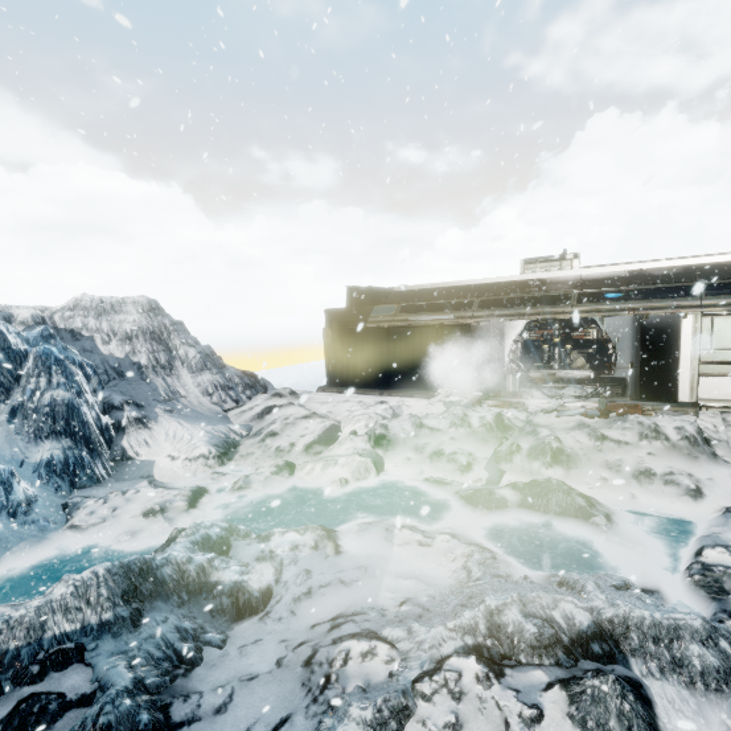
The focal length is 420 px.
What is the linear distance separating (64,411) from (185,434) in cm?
335

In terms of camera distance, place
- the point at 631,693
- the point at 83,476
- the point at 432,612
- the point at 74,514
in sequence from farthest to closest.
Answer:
the point at 83,476
the point at 74,514
the point at 432,612
the point at 631,693

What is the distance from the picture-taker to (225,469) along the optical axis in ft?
42.3

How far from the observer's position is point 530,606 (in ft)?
17.5

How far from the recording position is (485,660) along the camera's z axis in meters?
4.63

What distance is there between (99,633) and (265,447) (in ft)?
27.4

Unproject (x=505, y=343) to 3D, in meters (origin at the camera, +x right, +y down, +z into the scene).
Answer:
(5.04, -0.77, 14.92)

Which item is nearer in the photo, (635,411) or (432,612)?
(432,612)

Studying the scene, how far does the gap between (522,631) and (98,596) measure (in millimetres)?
5307

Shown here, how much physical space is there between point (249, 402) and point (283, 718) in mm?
14050

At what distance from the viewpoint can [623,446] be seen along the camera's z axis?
10123 mm

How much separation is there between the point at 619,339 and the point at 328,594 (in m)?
11.5

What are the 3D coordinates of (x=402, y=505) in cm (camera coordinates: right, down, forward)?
(92, 340, 1007)

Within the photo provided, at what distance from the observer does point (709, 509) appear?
8062 millimetres

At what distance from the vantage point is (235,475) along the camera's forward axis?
12.2 meters

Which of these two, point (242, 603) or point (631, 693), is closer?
point (631, 693)

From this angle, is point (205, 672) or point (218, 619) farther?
point (218, 619)

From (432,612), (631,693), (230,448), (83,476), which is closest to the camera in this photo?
(631,693)

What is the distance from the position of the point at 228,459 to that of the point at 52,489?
4.31m

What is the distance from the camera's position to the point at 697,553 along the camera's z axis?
666 centimetres

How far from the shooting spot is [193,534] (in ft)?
24.6

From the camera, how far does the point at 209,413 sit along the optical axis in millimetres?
16820

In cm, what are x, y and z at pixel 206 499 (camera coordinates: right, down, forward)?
(-390, 333, 1059)
